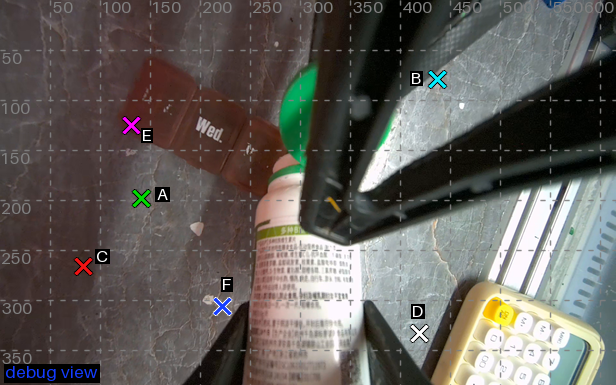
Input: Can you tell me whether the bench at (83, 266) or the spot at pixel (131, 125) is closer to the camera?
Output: Closer: the spot at pixel (131, 125)
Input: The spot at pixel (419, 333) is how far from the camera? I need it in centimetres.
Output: Somewhere near 18.6 centimetres.
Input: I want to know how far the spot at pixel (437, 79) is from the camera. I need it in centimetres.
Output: Its depth is about 16.6 centimetres.
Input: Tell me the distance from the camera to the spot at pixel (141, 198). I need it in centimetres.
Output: 13.9 centimetres.
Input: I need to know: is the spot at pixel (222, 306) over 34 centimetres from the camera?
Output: nope
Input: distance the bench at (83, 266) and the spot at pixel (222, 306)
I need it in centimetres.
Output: The distance is about 9.0 centimetres.
